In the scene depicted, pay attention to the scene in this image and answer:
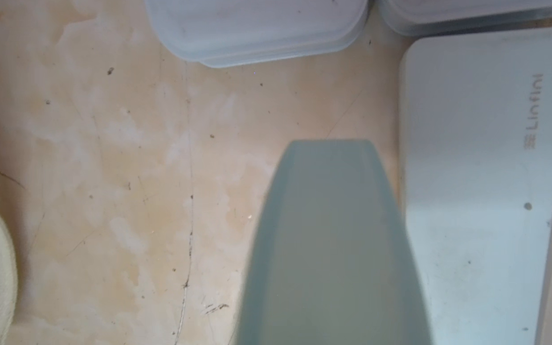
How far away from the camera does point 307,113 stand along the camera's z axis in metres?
0.15

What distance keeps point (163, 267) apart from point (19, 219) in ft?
0.29

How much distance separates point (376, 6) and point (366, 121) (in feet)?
0.15

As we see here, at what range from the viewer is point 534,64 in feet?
0.34

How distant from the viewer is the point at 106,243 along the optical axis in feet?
0.65

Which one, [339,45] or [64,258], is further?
[64,258]

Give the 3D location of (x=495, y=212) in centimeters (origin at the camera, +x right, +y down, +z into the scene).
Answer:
(9.6, 1.6, 11.5)

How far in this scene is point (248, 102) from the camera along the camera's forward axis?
161mm

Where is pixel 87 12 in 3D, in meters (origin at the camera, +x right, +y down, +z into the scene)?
(-0.089, -0.071, 0.174)

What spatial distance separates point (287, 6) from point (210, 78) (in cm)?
5.7

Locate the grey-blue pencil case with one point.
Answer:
[333,312]

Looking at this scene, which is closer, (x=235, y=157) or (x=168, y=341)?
(x=235, y=157)

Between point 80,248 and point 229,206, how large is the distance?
99 mm

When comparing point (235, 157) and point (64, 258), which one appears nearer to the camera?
point (235, 157)

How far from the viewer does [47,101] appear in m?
0.19

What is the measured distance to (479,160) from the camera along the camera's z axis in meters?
0.11

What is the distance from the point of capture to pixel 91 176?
0.19 meters

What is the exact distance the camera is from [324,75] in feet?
0.49
